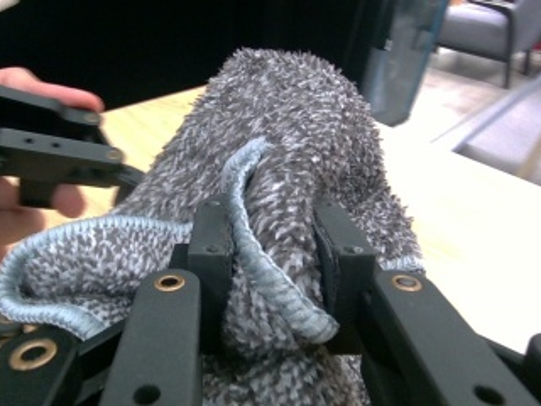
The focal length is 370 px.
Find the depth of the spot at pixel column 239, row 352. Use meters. Maybe 0.074 meters.
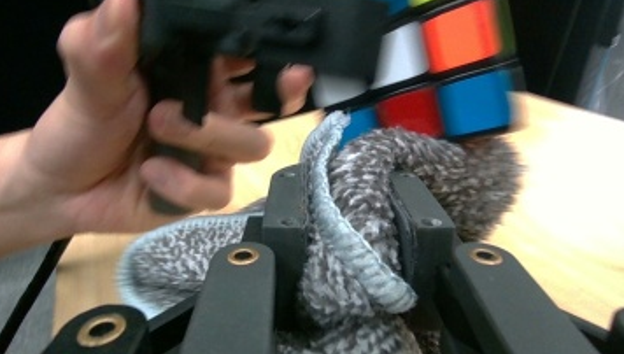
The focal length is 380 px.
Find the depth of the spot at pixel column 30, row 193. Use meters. Maybe 0.186 meters.
